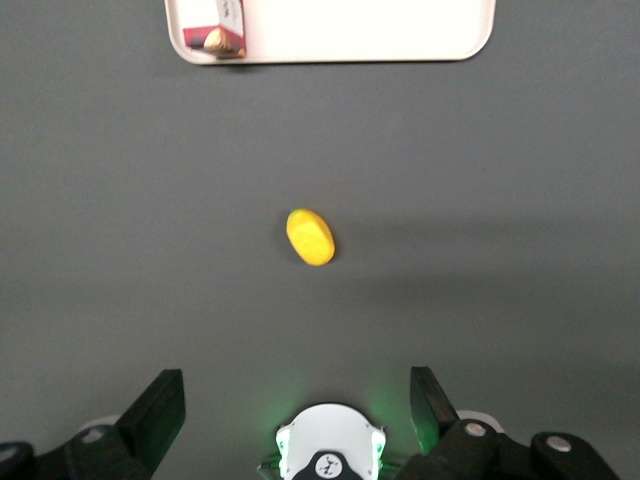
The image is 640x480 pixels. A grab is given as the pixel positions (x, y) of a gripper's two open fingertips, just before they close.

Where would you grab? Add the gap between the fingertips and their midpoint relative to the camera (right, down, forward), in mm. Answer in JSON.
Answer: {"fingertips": [[290, 245], [334, 222]], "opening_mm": 71, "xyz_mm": [-16, -16, 542]}

